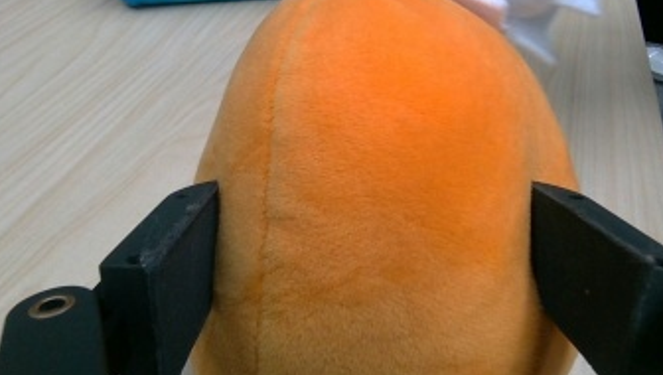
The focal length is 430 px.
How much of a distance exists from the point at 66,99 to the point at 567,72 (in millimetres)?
307

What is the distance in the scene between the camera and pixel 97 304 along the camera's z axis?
2.44 inches

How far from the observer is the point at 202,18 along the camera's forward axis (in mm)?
300

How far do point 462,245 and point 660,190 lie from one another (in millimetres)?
194

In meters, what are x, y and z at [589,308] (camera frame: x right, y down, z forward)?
(0.046, 0.021, 0.075)

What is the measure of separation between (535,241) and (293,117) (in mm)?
57

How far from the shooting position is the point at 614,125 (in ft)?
0.795

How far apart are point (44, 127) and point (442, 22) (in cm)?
22.3

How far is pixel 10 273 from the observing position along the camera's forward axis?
0.173 m

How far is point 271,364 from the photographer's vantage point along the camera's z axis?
0.249 feet

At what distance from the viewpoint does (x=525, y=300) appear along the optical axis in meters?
0.086

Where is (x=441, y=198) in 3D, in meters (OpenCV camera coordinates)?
(0.021, 0.002, 0.080)

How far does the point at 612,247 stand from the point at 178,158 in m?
0.192

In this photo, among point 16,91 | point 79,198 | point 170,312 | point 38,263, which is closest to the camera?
point 170,312

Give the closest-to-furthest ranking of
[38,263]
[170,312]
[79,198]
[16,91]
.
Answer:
[170,312] → [38,263] → [79,198] → [16,91]

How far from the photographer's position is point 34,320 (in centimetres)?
5.8

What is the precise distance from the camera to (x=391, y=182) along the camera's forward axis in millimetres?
79

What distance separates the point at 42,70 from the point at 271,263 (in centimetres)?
25.9

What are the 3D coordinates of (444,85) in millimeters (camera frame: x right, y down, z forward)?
(23, -20, 85)

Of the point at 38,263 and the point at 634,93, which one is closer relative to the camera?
the point at 38,263

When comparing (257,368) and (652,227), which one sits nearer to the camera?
(257,368)

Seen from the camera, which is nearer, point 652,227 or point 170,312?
point 170,312

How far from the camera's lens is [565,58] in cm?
28.3
